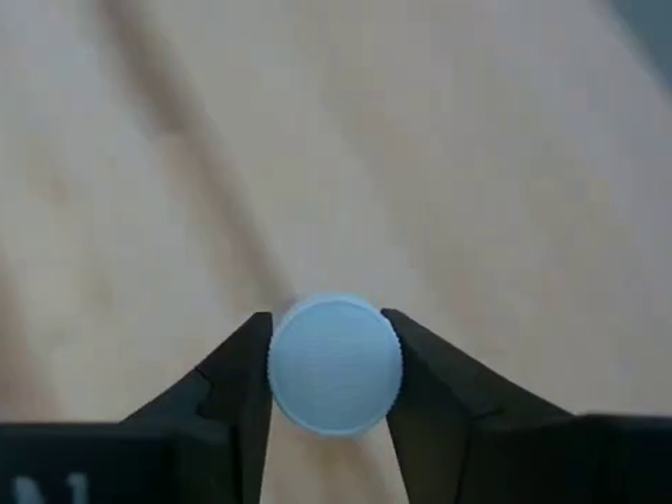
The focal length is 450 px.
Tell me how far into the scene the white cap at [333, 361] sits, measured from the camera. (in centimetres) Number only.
8.3
